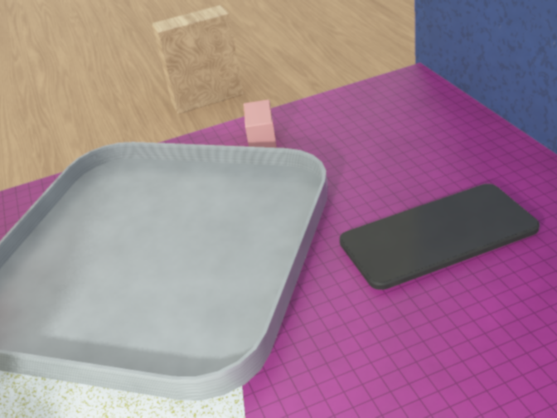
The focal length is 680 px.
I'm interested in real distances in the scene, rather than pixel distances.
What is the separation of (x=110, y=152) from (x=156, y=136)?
174.8 centimetres

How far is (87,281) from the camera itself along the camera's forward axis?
1.936ft

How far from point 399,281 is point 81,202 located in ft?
1.109

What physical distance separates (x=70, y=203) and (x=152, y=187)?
0.278 feet

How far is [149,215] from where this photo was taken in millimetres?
657

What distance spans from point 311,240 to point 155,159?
0.230m

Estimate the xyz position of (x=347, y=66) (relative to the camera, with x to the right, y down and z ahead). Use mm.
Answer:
(276, -567, 2710)

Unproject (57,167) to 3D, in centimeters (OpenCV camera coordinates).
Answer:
(-77.3, -14.6, 237.4)

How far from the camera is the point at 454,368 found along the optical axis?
47.1cm

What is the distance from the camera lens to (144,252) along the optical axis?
24.10 inches

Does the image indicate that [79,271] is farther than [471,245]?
Yes

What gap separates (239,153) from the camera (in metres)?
0.703

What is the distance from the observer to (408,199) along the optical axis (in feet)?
2.068

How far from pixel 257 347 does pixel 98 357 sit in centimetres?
12.9

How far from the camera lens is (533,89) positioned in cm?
65.9

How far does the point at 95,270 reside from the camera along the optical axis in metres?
0.600

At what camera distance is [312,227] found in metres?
0.600

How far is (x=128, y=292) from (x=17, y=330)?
92 mm

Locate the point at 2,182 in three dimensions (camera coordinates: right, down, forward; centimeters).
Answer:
(-95.4, -9.3, 234.2)
